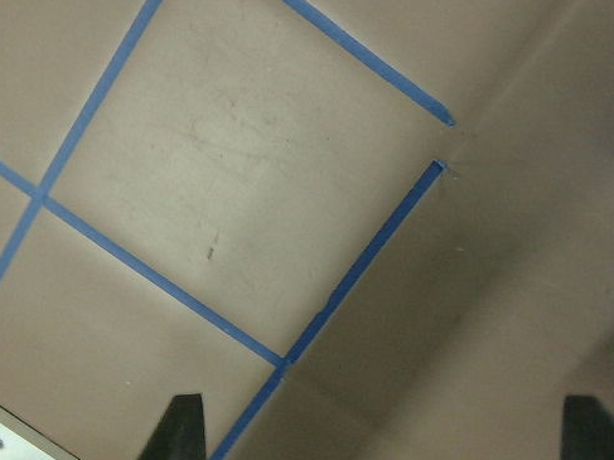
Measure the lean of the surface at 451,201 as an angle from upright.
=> 90 degrees.
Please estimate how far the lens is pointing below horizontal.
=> 75 degrees.
